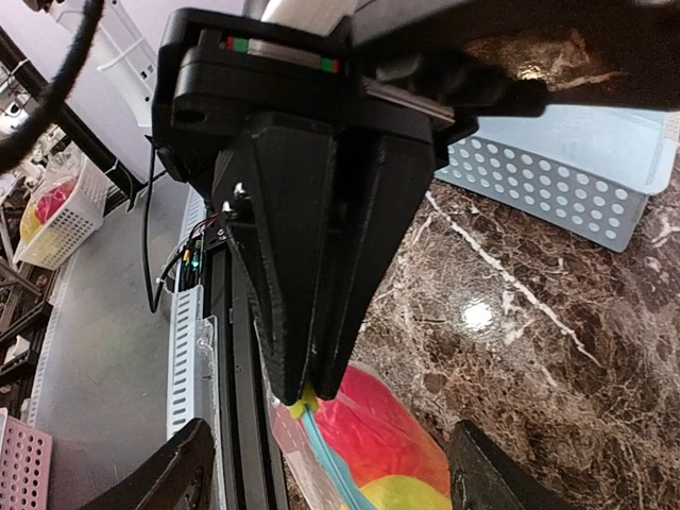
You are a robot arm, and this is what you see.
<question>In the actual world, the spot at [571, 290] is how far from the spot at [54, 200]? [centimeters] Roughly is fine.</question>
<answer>approx 81 centimeters</answer>
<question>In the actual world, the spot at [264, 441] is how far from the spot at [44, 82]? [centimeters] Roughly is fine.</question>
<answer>approx 67 centimeters</answer>
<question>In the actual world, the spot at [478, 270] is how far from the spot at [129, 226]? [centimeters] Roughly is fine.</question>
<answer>approx 58 centimeters</answer>
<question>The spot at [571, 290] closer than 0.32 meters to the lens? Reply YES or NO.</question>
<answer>YES.</answer>
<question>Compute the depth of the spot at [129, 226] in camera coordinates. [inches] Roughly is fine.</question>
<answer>Depth: 23 inches.</answer>
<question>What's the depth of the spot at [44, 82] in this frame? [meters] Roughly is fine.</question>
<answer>Somewhere near 0.45 meters.</answer>
